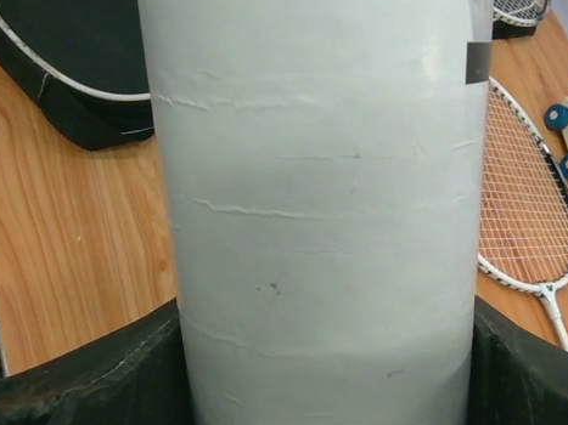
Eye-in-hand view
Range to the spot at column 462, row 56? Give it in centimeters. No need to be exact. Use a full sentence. The depth of the spot at column 462, row 56 is 7 cm.
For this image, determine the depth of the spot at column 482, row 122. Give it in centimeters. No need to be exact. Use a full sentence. The spot at column 482, row 122 has a depth from the camera of 8 cm.
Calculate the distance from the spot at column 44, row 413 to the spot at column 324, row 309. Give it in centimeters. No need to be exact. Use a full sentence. The 3D distance between the spot at column 44, row 413 and the spot at column 324, row 309 comes to 4 cm.
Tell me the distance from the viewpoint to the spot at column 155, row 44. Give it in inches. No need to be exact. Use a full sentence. Relative to the camera, the spot at column 155, row 44 sits at a depth of 3 in.
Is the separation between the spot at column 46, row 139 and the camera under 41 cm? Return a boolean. true
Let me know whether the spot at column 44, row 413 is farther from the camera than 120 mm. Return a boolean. false
